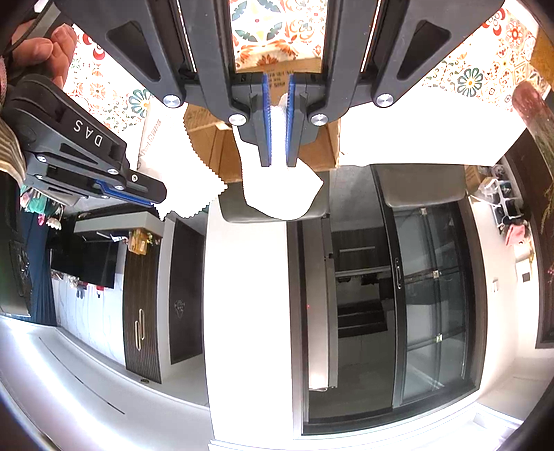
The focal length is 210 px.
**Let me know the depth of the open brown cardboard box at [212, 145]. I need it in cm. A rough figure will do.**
around 38cm

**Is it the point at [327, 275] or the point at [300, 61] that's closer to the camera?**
the point at [300, 61]

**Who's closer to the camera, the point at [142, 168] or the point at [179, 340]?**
the point at [142, 168]

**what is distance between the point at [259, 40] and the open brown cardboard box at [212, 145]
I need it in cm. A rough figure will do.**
around 21cm

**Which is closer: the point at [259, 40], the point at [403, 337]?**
the point at [259, 40]

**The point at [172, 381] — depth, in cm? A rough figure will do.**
around 187cm

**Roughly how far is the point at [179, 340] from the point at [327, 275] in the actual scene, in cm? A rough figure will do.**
around 236cm

